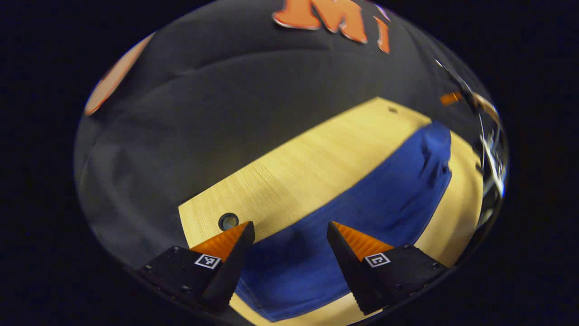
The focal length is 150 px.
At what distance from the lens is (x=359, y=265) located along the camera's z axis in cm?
6.7

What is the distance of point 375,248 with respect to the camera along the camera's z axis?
0.276ft

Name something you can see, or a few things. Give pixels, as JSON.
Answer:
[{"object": "light wooden table", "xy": [307, 154]}]

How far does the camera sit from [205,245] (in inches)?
3.56

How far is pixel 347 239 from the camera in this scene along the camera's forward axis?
0.357ft

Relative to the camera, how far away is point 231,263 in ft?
0.254

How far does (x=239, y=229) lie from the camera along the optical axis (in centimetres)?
13.4

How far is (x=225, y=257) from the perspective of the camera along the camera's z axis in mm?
78
